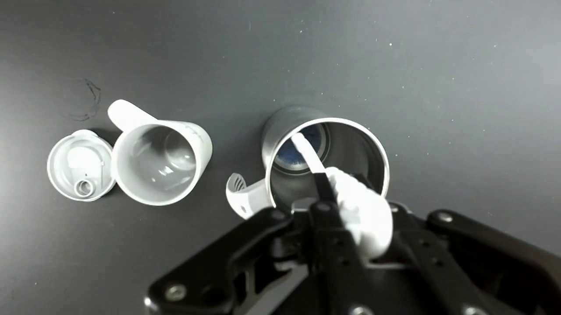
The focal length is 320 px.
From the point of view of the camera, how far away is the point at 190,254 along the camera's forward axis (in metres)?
0.467

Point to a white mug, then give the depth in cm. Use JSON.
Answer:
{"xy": [158, 164], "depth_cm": 40.1}

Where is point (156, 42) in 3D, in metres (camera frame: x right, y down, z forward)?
(-0.162, -0.150, 0.413)

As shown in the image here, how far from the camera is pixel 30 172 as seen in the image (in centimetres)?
43.4

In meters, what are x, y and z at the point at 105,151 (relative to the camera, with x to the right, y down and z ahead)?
(-0.231, -0.010, 0.422)

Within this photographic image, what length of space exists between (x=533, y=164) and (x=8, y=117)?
2.389ft

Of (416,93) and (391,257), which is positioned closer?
(391,257)

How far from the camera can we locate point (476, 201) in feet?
1.564

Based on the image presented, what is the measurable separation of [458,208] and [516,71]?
0.682 ft

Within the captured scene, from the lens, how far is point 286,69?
1.405ft

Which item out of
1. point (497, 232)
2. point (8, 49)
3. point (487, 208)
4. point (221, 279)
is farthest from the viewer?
point (487, 208)

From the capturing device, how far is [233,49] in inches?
16.53

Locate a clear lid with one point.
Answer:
(81,168)

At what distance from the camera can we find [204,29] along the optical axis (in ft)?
1.357

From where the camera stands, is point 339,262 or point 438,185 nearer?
point 339,262

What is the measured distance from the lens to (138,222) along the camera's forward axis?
0.454 metres

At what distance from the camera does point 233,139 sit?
44.1 centimetres

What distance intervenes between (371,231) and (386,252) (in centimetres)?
1.1

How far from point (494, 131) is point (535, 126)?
6.1 cm
